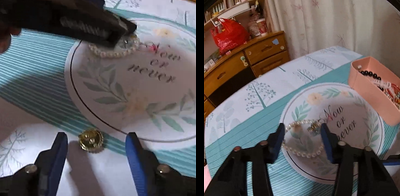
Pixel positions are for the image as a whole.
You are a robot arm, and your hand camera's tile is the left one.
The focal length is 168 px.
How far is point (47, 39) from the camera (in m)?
0.221
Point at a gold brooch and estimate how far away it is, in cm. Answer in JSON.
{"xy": [90, 140], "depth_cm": 12.6}
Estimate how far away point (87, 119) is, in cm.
14.4
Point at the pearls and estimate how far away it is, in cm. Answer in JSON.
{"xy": [112, 53], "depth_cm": 19.0}
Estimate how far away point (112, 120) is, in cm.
14.2
